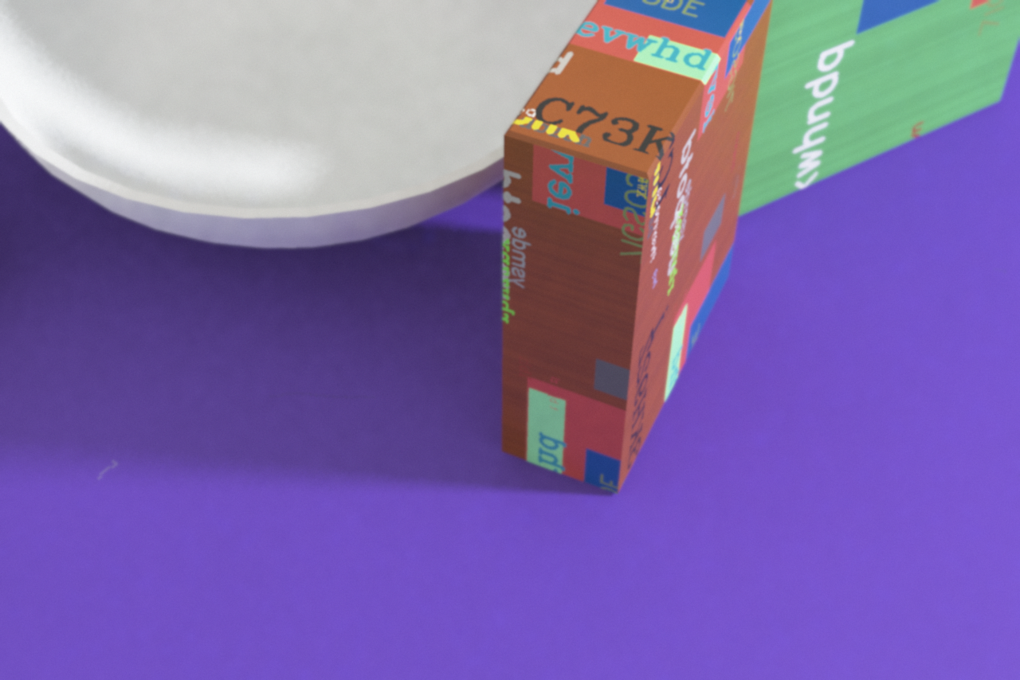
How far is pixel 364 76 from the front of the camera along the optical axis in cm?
43.8

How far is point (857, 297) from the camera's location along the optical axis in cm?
39.0

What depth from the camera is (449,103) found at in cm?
43.0

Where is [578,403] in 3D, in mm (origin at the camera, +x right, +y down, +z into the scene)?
(14, 13, 332)

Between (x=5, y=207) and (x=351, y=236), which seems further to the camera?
(x=5, y=207)

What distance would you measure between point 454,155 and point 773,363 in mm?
101

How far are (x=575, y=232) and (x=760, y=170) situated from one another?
11.7 cm

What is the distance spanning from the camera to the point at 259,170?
41.2cm

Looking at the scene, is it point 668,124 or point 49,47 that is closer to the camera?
point 668,124

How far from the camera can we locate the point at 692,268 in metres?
0.344

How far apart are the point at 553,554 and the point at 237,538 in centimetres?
6.8

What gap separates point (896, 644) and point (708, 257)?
0.309 feet

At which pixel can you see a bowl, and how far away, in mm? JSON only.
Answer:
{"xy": [276, 107], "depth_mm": 429}

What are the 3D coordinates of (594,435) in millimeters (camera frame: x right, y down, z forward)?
(18, 20, 338)

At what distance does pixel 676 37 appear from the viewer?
0.998 ft

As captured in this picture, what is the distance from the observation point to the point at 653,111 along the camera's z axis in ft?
0.951

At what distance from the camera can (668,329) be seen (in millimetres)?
342

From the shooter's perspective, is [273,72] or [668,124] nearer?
[668,124]
